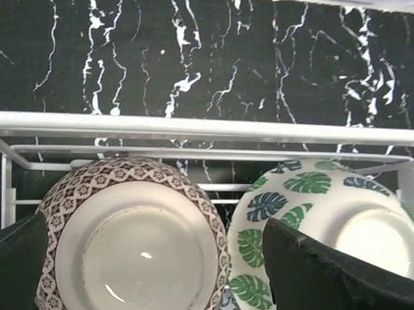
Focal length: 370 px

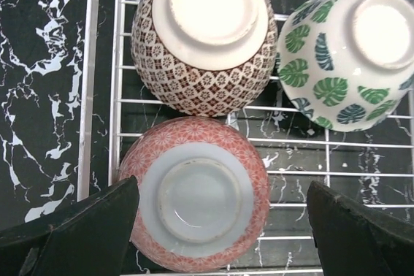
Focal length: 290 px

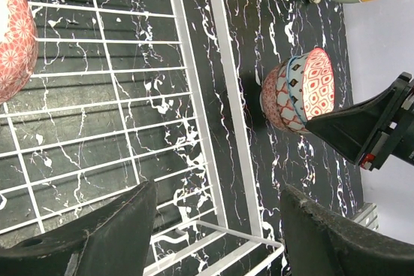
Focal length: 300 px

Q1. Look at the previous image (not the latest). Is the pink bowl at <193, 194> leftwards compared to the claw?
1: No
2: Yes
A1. 2

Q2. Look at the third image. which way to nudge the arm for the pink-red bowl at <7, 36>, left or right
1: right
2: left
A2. 2

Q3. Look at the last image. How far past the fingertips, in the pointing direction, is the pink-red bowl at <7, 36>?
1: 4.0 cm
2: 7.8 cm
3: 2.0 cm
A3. 2

